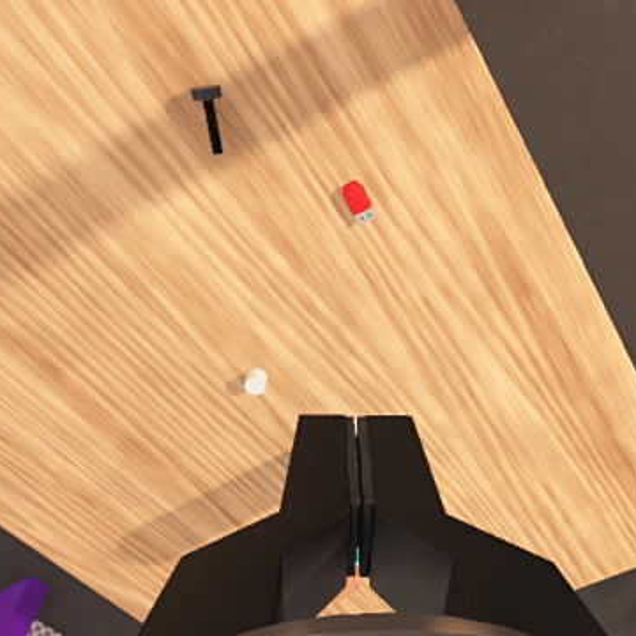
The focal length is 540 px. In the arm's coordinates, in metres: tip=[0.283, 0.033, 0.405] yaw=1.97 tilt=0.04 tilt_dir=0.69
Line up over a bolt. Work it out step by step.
Bolt: pixel (211, 113)
Spot straight below the gripper: (330, 138)
Error right in the picture ≈ -0.080 m
Error up in the picture ≈ 0.017 m
Picture right, in the arm's axes = (cos(yaw), sin(yaw)) = (cos(1.97), sin(1.97)) = (-0.389, 0.921)
Picture up, in the arm's axes = (-sin(yaw), cos(yaw)) = (-0.921, -0.389)
Move = error right · picture right + error up · picture up = -0.080 · (-0.389, 0.921) + 0.017 · (-0.921, -0.389) = (0.015, -0.080) m
New position = tip + move = (0.283, 0.033) + (0.015, -0.080) = (0.298, -0.047) m
Length of the move = √(0.015² + (-0.080)²) = 0.081 m
Lined up before the move (within 0.02 m)? 0.081 ≥ 0.02, so no
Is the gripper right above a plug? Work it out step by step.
Plug: pixel (359, 202)
Spot straight below the gripper: (330, 138)
Error right in the picture ≈ 0.022 m
Error up in the picture ≈ -0.043 m
Picture right, in the arm's axes = (cos(yaw), sin(yaw)) = (cos(1.97), sin(1.97)) = (-0.389, 0.921)
Picture up, in the arm's axes = (-sin(yaw), cos(yaw)) = (-0.921, -0.389)
Move = error right · picture right + error up · picture up = 0.022 · (-0.389, 0.921) + (-0.043) · (-0.921, -0.389) = (0.031, 0.037) m
New position = tip + move = (0.283, 0.033) + (0.031, 0.037) = (0.314, 0.070) m
Length of the move = √(0.031² + 0.037²) = 0.048 m
Lined up (within 0.02 m)? 0.048 ≥ 0.02, so no
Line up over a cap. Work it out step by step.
Cap: pixel (255, 382)
Spot straight below the gripper: (330, 138)
Error right in the picture ≈ -0.061 m
Error up in the picture ≈ -0.200 m
Picture right, in the arm's axes = (cos(yaw), sin(yaw)) = (cos(1.97), sin(1.97)) = (-0.389, 0.921)
Picture up, in the arm's axes = (-sin(yaw), cos(yaw)) = (-0.921, -0.389)
Move = error right · picture right + error up · picture up = -0.061 · (-0.389, 0.921) + (-0.200) · (-0.921, -0.389) = (0.208, 0.022) m
New position = tip + move = (0.283, 0.033) + (0.208, 0.022) = (0.491, 0.055) m
Length of the move = √(0.208² + 0.022²) = 0.209 m
Lined up before the move (within 0.02 m)? 0.209 ≥ 0.02, so no
